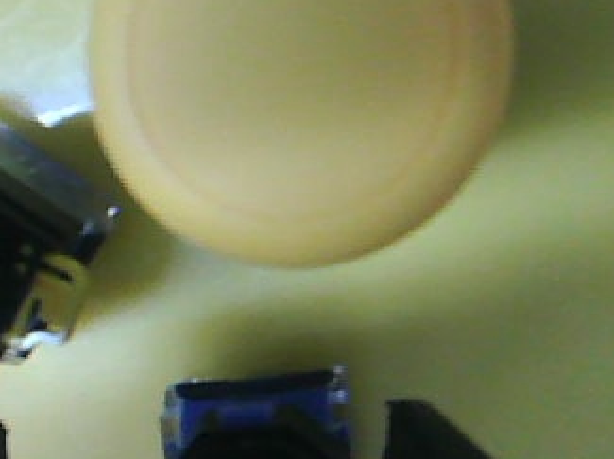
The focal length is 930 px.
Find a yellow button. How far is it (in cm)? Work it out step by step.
Location: (299, 50)
Endpoints: (90, 67), (510, 34)
Size in pixels = √((510 − 90)² + (67 − 34)²) = 421 px
Physical size ≈ 3.8 cm
Distance from the camera = focal length × physical size / size in pixels = 930 × 3.8 / 421 = 8.4 cm
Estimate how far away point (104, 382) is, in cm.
17.1
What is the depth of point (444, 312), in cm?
16.1
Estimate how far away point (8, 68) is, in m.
0.17
